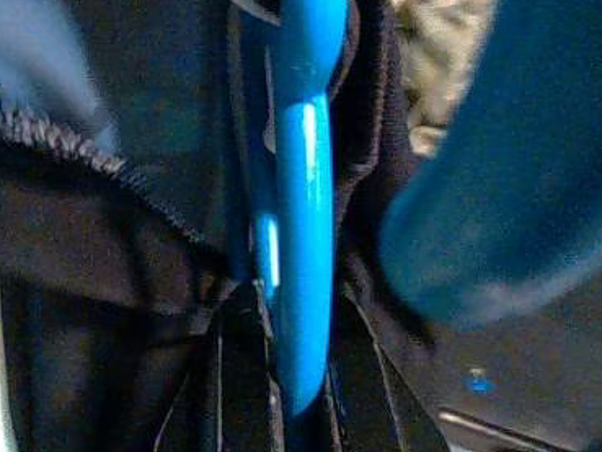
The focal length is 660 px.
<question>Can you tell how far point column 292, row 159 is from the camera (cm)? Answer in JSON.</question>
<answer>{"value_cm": 7.5}</answer>
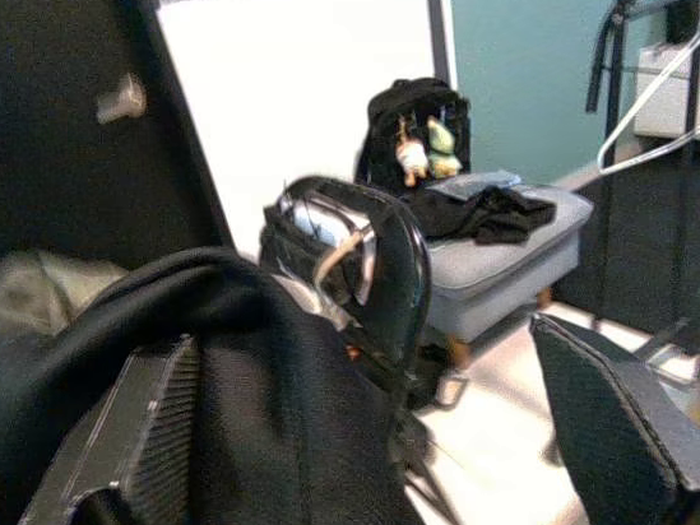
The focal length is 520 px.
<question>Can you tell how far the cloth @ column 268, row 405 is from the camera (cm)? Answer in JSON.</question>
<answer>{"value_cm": 9.9}</answer>
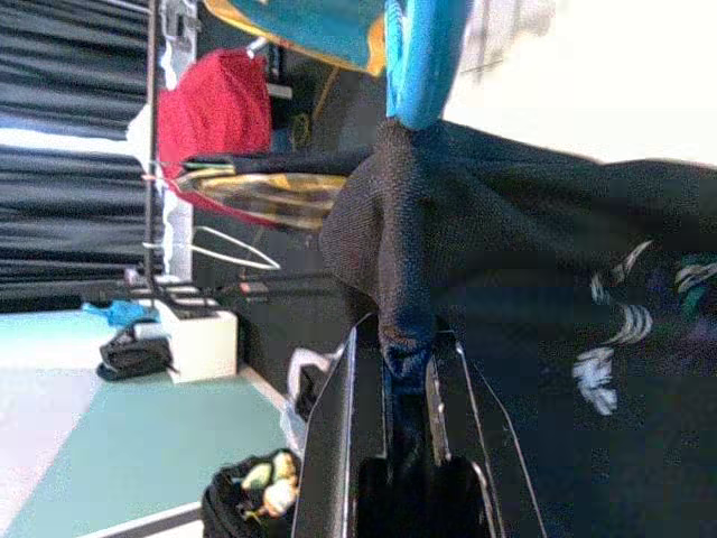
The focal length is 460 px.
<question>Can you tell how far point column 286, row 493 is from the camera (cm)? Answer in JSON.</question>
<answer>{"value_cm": 112.2}</answer>
